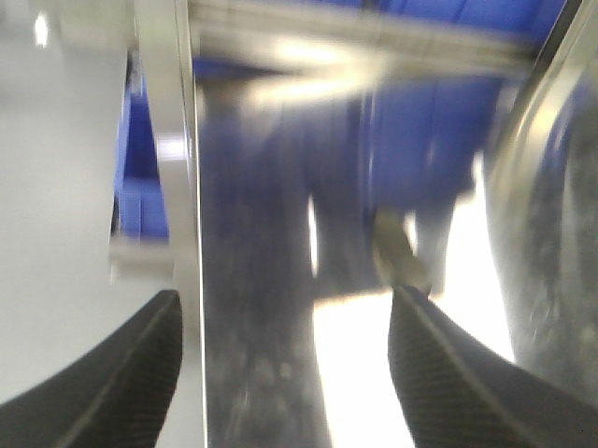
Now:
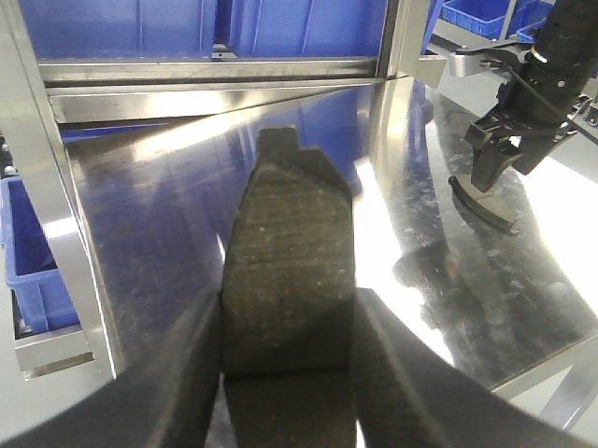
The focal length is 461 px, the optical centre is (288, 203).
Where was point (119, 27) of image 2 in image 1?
out of view
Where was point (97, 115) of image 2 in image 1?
[231, 50]
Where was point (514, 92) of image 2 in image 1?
out of view
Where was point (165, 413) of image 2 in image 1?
on the gripper
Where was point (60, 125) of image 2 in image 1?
[194, 54]
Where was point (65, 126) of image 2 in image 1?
[199, 56]
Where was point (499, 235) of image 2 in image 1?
out of view
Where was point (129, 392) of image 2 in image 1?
on the gripper
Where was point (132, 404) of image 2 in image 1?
on the gripper
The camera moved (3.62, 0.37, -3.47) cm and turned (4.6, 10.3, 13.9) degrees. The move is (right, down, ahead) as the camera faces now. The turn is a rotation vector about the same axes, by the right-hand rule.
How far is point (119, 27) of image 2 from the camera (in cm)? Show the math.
Match in image 1: out of view, so can't triangulate
Depth ≈ 72.6 cm
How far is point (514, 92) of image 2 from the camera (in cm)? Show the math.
Match in image 1: out of view, so can't triangulate
Depth ≈ 44.6 cm
